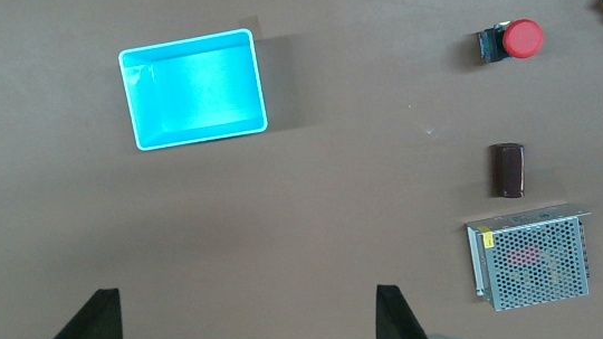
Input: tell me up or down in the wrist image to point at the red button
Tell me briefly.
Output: In the picture, up.
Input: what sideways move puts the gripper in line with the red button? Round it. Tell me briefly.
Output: 10 inches right.
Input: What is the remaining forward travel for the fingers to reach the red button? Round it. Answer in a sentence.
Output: The red button is 11 inches ahead.
